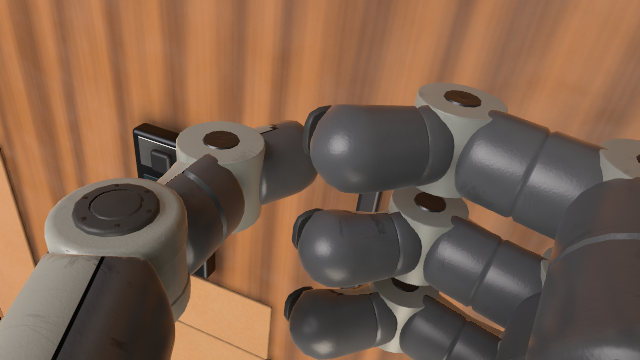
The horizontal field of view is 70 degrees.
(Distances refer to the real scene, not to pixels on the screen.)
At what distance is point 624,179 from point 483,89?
9.22 inches

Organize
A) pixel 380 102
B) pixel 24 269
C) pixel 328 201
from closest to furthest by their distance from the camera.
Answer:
1. pixel 380 102
2. pixel 328 201
3. pixel 24 269

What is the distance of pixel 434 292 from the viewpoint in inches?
5.43

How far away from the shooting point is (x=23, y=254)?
640 millimetres

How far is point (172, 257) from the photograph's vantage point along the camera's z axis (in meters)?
0.099

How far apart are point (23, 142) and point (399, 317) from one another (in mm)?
542

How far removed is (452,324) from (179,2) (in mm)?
329

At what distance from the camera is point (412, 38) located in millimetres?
305

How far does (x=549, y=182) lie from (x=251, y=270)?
417 millimetres

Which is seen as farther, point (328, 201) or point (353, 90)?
point (328, 201)

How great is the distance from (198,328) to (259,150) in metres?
0.490

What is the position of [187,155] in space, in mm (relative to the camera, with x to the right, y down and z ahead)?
(-36, -7, 125)

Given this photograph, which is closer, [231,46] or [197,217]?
[197,217]

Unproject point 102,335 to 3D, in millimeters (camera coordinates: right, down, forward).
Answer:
(-36, 26, 75)

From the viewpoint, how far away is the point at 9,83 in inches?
19.10

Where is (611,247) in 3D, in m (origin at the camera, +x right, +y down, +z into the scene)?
(0.042, 0.010, 0.066)

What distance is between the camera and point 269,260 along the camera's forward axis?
46.2cm

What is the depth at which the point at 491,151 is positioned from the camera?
0.097 metres

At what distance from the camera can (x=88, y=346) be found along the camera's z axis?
72mm

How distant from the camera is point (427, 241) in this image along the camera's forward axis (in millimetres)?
118

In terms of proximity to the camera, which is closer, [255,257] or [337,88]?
[337,88]

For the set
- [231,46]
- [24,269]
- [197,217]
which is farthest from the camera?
[24,269]

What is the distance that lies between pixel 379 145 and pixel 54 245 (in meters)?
0.068
